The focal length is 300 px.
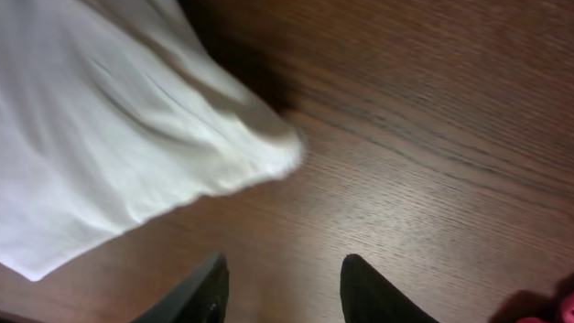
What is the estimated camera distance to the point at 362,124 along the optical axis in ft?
0.562

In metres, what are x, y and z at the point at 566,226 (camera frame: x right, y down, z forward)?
(0.180, 0.042, 0.192)

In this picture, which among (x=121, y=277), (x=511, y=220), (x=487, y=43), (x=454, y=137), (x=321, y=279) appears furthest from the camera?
(x=121, y=277)

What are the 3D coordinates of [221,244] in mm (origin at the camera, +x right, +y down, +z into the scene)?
(-50, 63, 226)

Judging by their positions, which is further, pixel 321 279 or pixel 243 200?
pixel 321 279

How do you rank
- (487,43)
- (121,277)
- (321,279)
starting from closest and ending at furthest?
(487,43) < (321,279) < (121,277)

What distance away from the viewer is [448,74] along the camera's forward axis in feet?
0.507

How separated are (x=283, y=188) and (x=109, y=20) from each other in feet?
0.438

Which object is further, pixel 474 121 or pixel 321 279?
pixel 321 279

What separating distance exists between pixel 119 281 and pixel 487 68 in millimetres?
311

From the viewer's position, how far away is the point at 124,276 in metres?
0.254

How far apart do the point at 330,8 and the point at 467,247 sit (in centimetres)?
18.2

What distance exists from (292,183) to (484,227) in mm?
132

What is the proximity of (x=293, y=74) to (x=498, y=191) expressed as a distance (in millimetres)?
146

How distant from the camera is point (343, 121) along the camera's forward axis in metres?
0.171

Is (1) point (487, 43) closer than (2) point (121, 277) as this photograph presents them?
Yes

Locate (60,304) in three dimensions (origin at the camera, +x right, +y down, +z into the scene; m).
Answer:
(-0.218, 0.137, 0.282)

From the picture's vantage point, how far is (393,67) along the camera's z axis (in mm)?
155

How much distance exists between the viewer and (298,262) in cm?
22.7

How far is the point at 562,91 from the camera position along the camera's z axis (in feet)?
0.505

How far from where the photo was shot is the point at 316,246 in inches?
8.60

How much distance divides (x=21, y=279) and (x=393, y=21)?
1.202 feet

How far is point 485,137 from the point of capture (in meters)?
0.169
